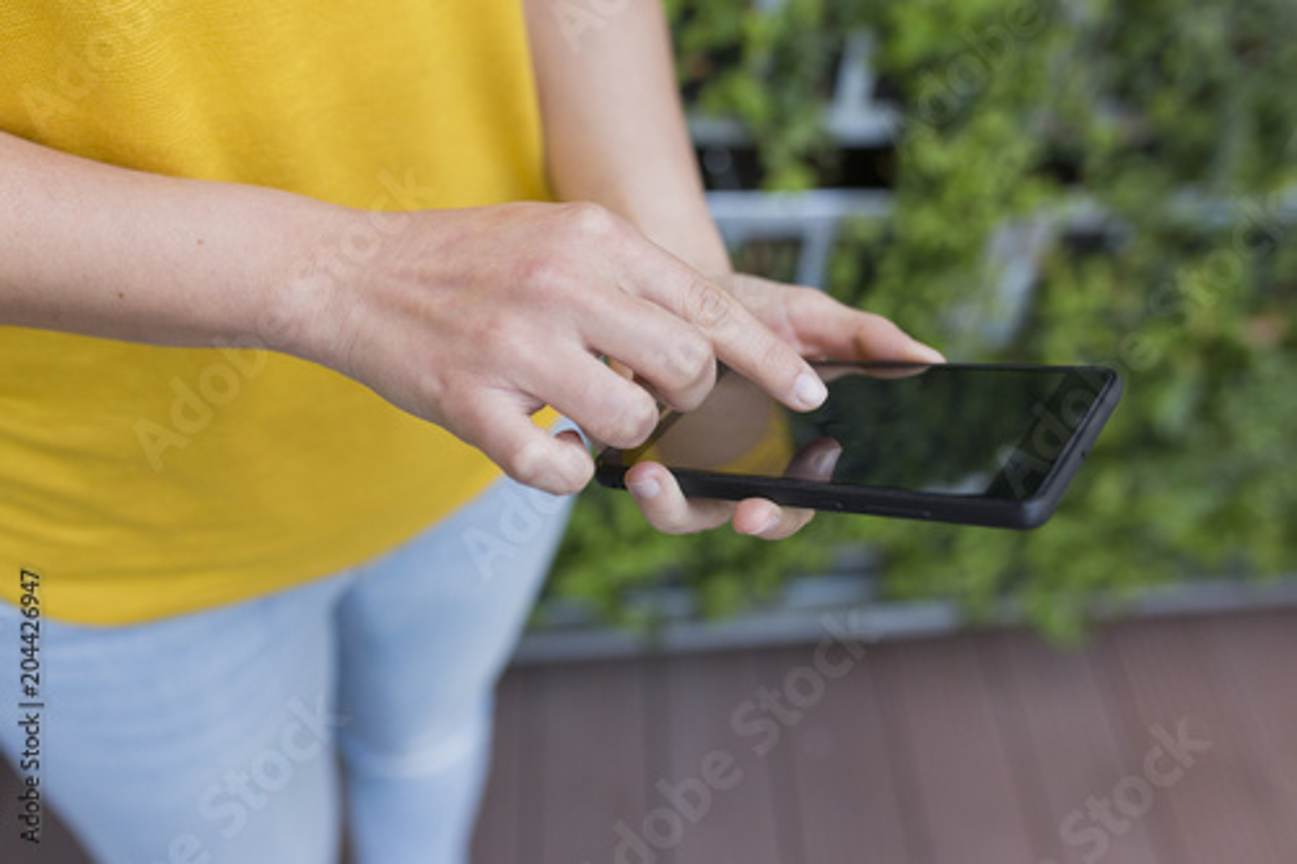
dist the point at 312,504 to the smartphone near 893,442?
Just about 17.0 centimetres.
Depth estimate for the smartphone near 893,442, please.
Roughly 50.3 centimetres from the viewpoint.
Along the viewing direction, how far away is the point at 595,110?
51.7 centimetres, roughly.
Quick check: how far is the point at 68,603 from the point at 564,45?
The distance is about 21.4 centimetres.
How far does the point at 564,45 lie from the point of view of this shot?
Maybe 50.8 centimetres.
